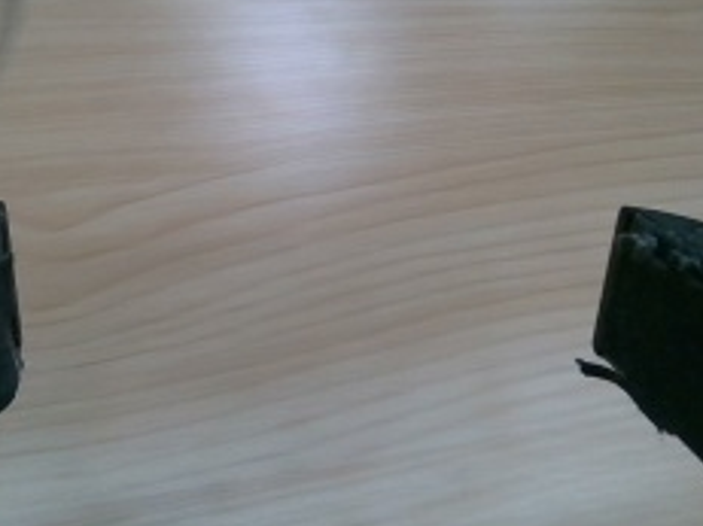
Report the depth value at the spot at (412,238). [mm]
180
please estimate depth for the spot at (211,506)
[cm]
12.8
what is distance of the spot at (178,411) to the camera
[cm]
13.8
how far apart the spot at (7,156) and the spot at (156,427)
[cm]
9.5
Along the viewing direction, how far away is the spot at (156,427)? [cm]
13.5
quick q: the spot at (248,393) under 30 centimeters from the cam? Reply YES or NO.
YES
